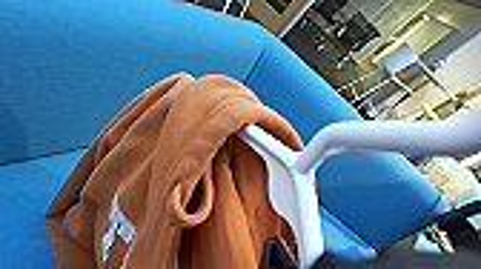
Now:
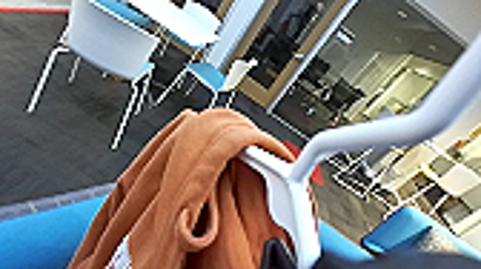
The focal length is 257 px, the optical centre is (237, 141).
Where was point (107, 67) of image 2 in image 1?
out of view
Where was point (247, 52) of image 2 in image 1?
out of view
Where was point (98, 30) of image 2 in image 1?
out of view
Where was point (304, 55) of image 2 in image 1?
out of view
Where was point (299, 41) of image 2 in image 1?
out of view
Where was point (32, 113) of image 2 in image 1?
out of view
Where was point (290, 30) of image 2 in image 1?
out of view
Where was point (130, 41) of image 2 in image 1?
out of view
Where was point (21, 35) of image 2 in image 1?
out of view
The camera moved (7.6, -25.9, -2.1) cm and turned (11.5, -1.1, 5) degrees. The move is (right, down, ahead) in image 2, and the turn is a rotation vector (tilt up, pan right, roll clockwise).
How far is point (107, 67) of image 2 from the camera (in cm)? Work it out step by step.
In image 1: out of view, so can't triangulate
Depth ≈ 136.1 cm
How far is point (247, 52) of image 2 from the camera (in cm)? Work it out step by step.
In image 1: out of view, so can't triangulate
Depth ≈ 335.8 cm
